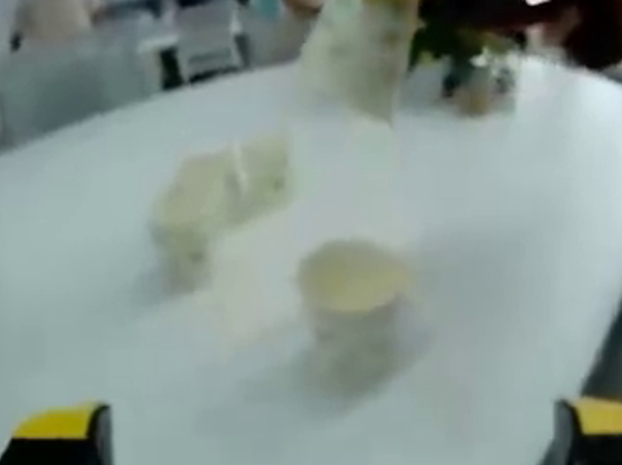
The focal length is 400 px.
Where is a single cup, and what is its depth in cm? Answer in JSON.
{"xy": [354, 299], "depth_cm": 24.4}
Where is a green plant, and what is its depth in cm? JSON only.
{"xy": [460, 65], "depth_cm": 81.3}
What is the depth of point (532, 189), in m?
0.542
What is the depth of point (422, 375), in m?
0.295
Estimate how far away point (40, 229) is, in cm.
48.8
